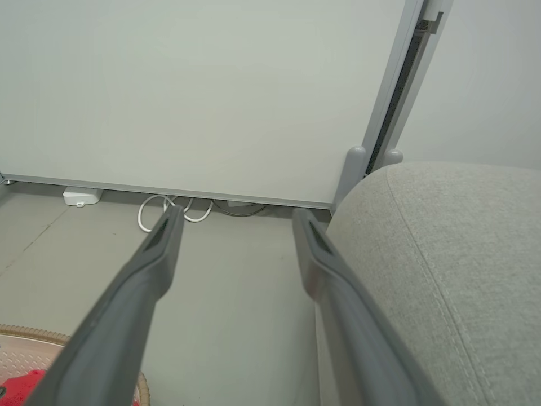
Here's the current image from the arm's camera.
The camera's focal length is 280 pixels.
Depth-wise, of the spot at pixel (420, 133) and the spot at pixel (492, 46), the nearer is the spot at pixel (492, 46).
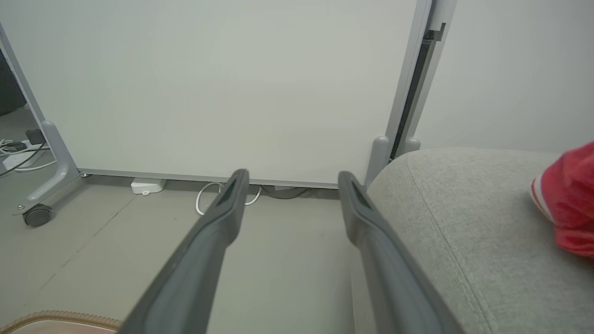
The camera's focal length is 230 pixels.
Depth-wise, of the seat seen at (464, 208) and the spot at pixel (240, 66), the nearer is the seat seen at (464, 208).
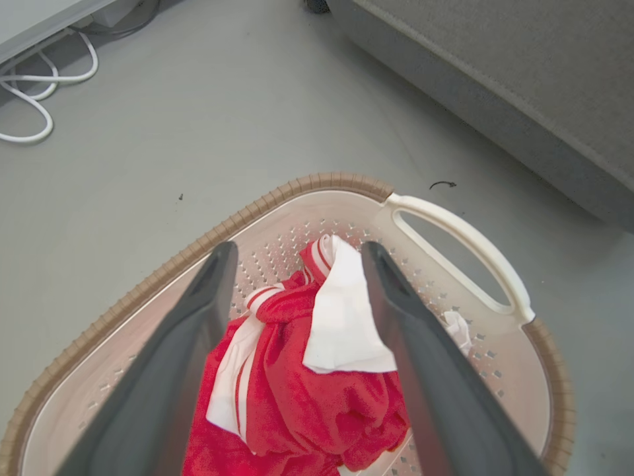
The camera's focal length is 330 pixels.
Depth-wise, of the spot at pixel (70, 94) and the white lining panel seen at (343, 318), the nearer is the white lining panel seen at (343, 318).
